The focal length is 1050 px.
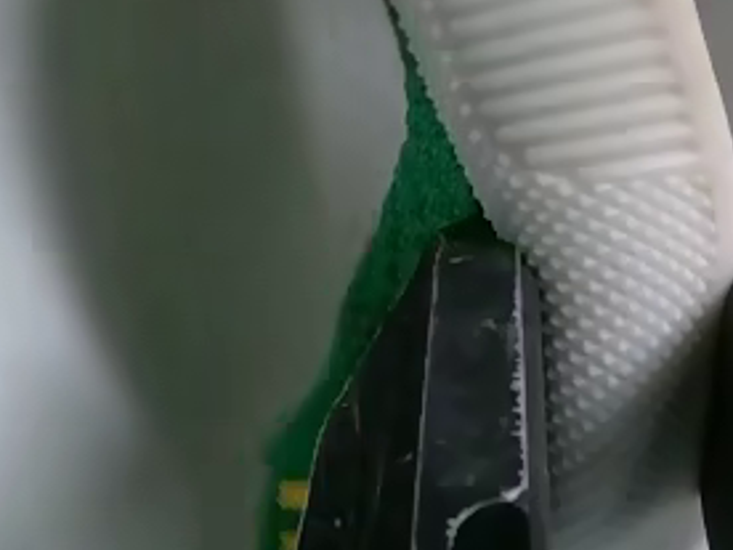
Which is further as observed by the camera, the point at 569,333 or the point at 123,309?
the point at 123,309

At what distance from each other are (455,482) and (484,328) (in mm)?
12

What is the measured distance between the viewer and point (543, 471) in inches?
2.54

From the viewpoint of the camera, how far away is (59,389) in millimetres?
134

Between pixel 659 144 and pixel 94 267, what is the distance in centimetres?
8.2

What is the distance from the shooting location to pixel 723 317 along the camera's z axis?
0.076 meters

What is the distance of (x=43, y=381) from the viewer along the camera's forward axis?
0.435 ft

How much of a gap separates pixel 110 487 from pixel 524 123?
87 millimetres

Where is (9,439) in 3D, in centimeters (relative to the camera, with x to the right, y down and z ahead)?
(-4.1, 1.9, 13.1)

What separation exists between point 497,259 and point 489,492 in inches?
0.79

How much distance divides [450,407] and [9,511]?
82 mm

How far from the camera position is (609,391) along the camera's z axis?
7.8 centimetres

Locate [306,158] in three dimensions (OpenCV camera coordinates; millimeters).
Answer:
(-8, -16, 147)

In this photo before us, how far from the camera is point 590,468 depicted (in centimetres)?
8.0

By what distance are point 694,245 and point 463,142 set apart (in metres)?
0.019

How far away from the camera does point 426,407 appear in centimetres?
6.7

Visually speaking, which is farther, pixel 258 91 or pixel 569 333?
pixel 258 91

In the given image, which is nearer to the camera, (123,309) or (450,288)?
(450,288)

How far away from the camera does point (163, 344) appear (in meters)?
0.141

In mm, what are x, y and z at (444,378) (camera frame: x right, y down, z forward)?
(5, 7, 68)

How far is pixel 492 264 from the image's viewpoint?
0.250ft
